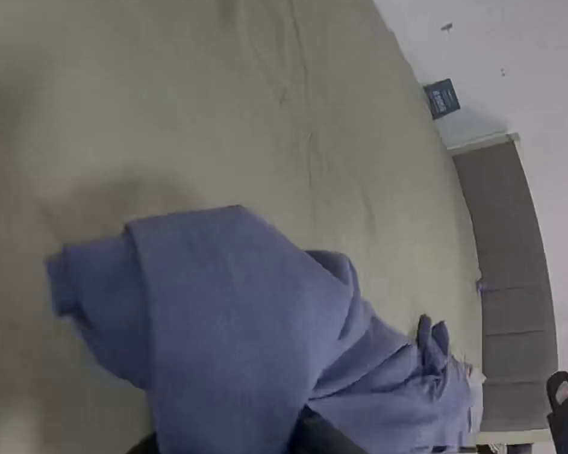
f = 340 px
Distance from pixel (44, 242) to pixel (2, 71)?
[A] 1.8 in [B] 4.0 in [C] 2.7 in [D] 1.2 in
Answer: [C]
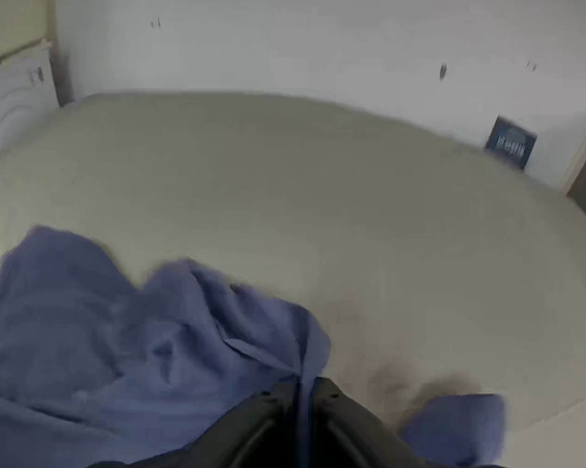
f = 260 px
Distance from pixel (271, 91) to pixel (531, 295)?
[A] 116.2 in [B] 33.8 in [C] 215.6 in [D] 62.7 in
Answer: [B]
